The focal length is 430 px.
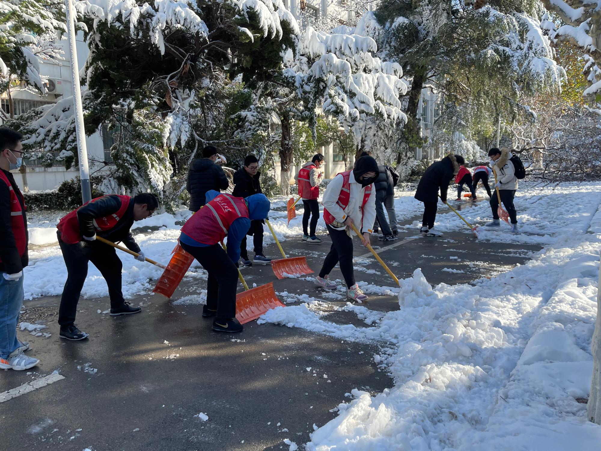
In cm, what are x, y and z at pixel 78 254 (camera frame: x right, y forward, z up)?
(-219, 429, -29)

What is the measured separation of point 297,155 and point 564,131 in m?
11.9

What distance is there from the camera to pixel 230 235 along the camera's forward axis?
14.1 ft

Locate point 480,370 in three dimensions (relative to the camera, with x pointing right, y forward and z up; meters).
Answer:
(1.38, 3.31, -1.10)

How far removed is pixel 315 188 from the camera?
29.6 ft

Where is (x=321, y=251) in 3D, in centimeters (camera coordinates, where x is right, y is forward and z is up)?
(40, 838, -51)

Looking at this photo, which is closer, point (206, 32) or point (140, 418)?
point (140, 418)

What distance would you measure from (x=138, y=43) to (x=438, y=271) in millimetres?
10132

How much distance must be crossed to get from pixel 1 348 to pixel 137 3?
10985 mm

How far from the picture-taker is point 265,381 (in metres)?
3.46

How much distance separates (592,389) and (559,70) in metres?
18.8

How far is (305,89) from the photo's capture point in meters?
13.8

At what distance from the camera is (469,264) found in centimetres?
721

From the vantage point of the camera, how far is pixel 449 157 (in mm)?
9391

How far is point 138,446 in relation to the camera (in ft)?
8.73

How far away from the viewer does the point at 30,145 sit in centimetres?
1220

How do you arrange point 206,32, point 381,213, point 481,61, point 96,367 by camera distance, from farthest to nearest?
point 481,61 > point 206,32 > point 381,213 > point 96,367

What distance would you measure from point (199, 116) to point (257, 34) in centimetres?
324

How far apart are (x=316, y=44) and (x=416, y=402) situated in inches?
505

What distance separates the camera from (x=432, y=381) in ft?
10.3

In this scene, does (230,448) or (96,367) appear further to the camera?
(96,367)

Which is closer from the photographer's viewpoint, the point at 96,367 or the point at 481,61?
the point at 96,367

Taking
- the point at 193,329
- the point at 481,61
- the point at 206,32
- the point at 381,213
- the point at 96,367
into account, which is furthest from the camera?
the point at 481,61
